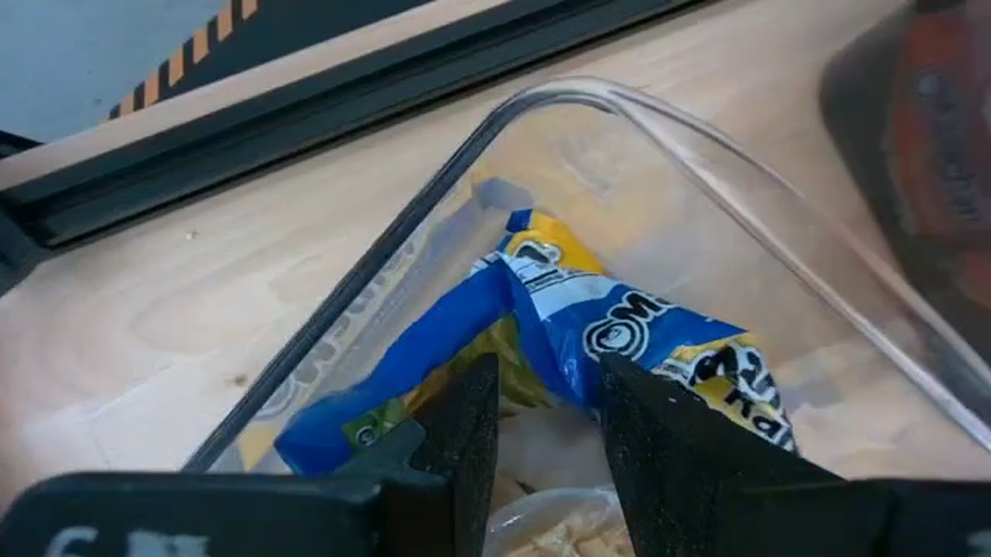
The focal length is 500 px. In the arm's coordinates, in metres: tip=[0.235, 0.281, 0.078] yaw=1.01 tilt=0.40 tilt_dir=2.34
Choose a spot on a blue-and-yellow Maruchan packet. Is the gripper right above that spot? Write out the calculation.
Blue-and-yellow Maruchan packet: at (620, 331)
Going straight down, the gripper lands at: (546, 370)
Gap right in the image ≈ 0.017 m
Gap up in the image ≈ 0.008 m
Image right, in the arm's axes = (cos(yaw), sin(yaw)) = (cos(1.01), sin(1.01)) = (0.532, 0.847)
Image up, in the arm's axes = (-sin(yaw), cos(yaw)) = (-0.847, 0.532)
Move = gap right × image right + gap up × image up = 0.017 × (0.532, 0.847) + 0.008 × (-0.847, 0.532) = (0.002, 0.019) m
New position = tip + move = (0.235, 0.281) + (0.002, 0.019) = (0.237, 0.300) m
Length of the move = √(0.002² + 0.019²) = 0.019 m
Lined up (within 0.02 m)? 0.019 < 0.02, so yes
